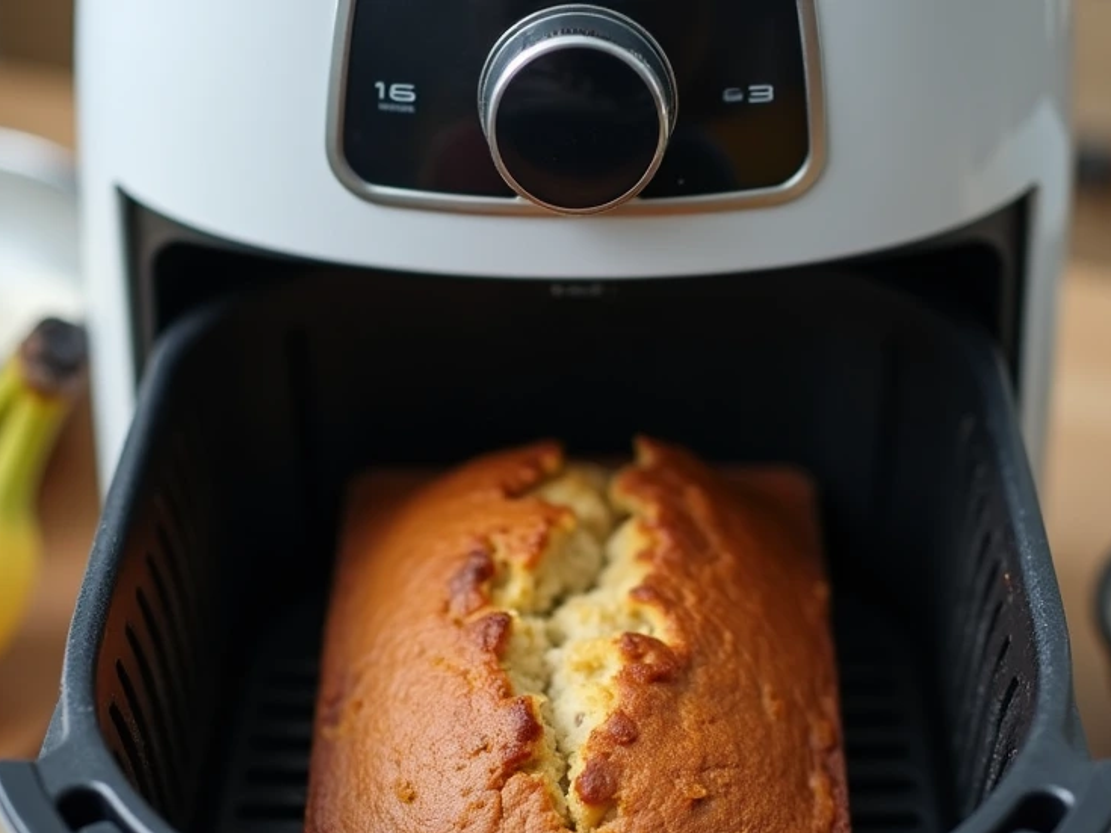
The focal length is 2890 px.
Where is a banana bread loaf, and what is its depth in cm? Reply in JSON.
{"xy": [579, 697], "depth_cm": 62.4}
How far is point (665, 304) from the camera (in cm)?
70.0
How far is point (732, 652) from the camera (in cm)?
63.6
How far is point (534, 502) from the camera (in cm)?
67.3
